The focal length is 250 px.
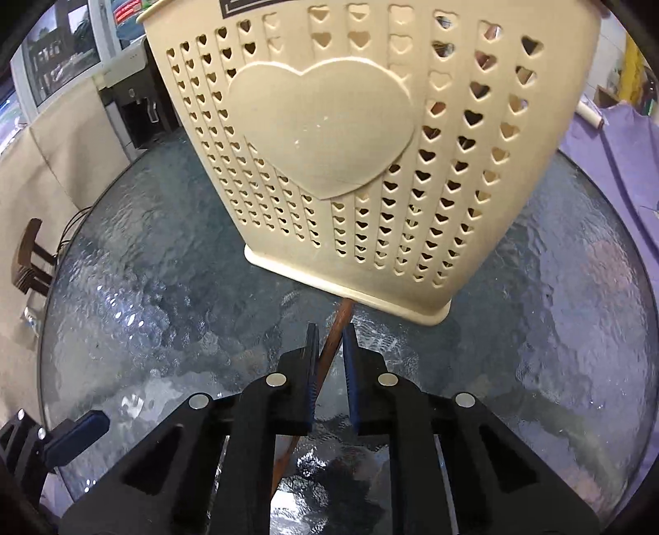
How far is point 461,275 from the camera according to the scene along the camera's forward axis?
0.084 metres

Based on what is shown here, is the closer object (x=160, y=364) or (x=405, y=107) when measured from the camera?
(x=405, y=107)

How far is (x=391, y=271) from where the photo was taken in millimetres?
101

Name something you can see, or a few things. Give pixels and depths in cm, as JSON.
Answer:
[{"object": "holder", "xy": [370, 165], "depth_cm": 6.1}]

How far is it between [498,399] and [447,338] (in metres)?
0.048

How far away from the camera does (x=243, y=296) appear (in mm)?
147

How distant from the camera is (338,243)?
0.330 feet

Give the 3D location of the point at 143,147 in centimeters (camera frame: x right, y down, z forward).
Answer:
(-71.5, -45.3, 70.5)

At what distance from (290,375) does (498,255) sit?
6.18 inches

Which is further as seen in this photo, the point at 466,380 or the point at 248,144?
the point at 466,380

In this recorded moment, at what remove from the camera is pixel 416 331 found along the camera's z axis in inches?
4.99

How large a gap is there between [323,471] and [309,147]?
0.130 metres

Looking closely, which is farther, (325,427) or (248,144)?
(325,427)

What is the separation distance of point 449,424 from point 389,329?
0.072 metres

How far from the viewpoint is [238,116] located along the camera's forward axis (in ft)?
0.206

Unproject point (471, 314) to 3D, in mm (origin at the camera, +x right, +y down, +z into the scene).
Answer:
(83, 29, 129)

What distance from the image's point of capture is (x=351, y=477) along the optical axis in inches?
3.41

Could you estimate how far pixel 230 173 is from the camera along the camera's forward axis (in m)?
0.090
